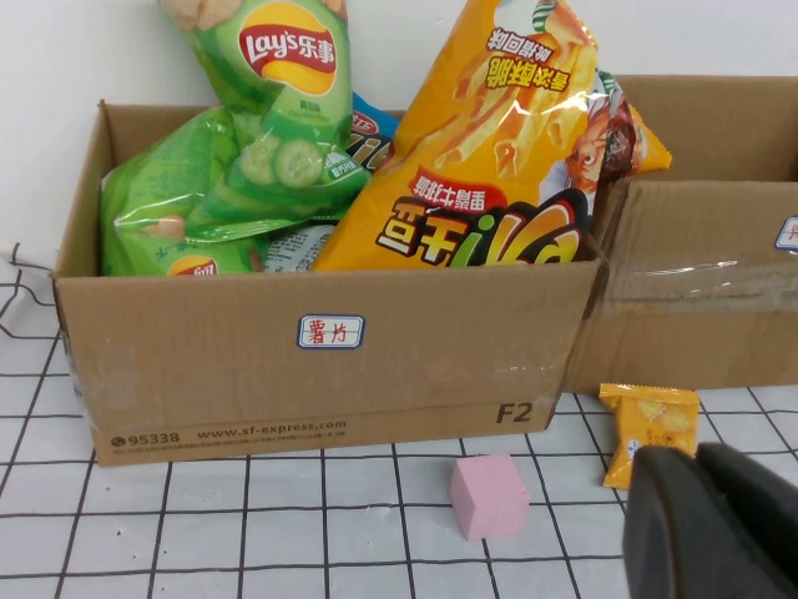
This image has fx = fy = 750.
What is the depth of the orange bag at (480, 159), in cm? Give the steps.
True span ≈ 13.4 cm
Opposite edges: (407, 116), (588, 222)
Span in the image = √((588 - 407)² + (222 - 116)²) = 210 px
Depth = focal length × true span / span in the image = 750 × 13.4 / 210 = 47.9 cm
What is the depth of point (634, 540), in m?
0.111
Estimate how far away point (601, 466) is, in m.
0.566
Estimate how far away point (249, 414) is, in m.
0.493
